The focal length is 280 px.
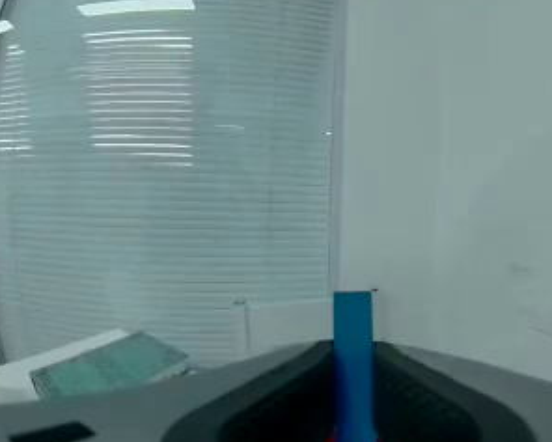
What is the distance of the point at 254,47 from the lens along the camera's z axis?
26.28 inches

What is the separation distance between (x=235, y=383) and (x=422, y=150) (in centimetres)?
73.9

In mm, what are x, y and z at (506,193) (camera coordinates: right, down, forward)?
(427, -51, 410)

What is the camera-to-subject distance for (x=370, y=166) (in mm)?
661

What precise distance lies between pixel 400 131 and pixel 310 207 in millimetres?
308

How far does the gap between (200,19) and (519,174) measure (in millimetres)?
839

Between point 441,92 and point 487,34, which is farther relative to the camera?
point 441,92

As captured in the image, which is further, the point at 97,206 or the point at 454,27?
the point at 97,206

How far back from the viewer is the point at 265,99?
679 millimetres

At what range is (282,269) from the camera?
2.340 ft

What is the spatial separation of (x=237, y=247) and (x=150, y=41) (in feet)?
1.924

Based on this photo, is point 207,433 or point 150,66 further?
point 150,66

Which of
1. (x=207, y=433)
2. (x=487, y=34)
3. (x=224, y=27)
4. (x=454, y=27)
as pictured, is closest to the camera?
(x=207, y=433)

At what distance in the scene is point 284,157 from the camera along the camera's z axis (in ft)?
2.262

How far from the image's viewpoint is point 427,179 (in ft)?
2.171

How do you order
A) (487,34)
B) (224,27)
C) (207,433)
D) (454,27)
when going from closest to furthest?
(207,433)
(487,34)
(454,27)
(224,27)

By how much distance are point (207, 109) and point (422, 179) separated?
22.87 inches

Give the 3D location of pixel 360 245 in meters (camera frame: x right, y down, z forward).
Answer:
(0.210, 0.062, 0.678)

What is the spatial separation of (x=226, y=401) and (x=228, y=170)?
2.161 feet

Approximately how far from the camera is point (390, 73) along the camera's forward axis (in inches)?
25.20

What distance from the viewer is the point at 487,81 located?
1.431ft

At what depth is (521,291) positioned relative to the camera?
37.6cm

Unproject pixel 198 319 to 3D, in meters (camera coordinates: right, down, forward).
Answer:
(-0.205, 0.253, 0.726)
